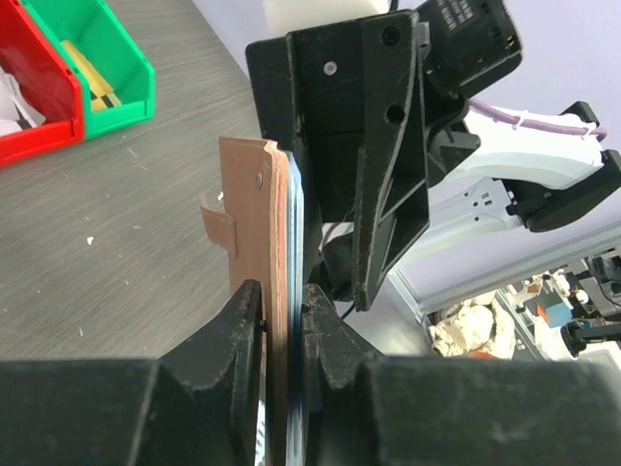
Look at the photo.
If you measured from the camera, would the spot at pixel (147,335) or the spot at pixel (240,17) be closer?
the spot at pixel (147,335)

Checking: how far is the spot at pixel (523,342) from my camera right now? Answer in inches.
about 52.7in

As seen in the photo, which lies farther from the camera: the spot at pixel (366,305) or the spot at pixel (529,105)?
the spot at pixel (529,105)

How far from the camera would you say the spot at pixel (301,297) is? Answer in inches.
about 4.7in

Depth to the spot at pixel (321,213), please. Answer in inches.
about 9.2in

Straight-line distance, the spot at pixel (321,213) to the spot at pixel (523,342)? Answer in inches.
about 51.9in

